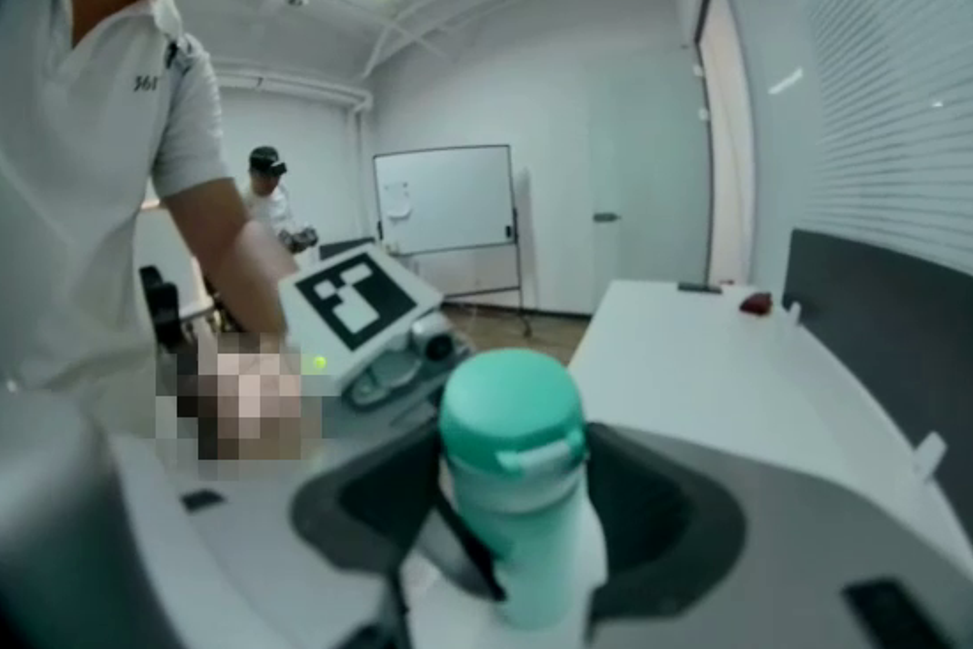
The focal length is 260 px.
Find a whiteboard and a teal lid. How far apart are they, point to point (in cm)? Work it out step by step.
Whiteboard: at (439, 198), depth ≈ 233.8 cm
Teal lid: at (510, 405), depth ≈ 8.6 cm
Difference across the image ≈ 115.9 cm
Depth difference = 233.8 − 8.6 = 225.2 cm
Straight-line distance = √(difference across the image² + depth difference²) = √(115.9² + 225.2²) = 253.3 cm
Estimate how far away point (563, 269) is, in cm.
259.9
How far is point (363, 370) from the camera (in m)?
0.127
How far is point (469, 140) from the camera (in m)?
2.665
